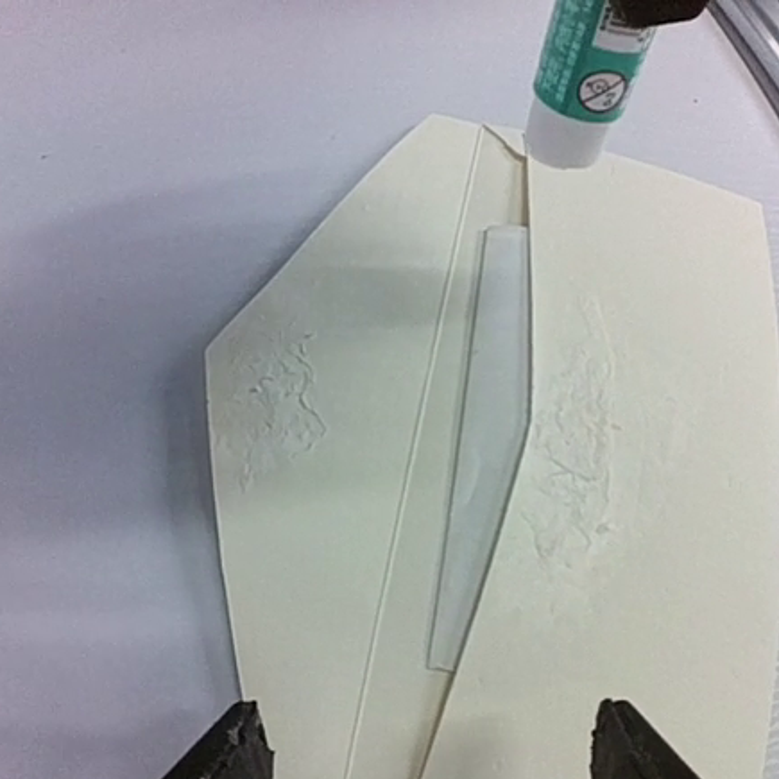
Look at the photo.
[request] After spinning the image a full circle, would the cream envelope lie left or right of centre?
[reply] right
[request] Which vertical edge of the frame is not the closest one to the cream envelope, left or right?
[reply] left
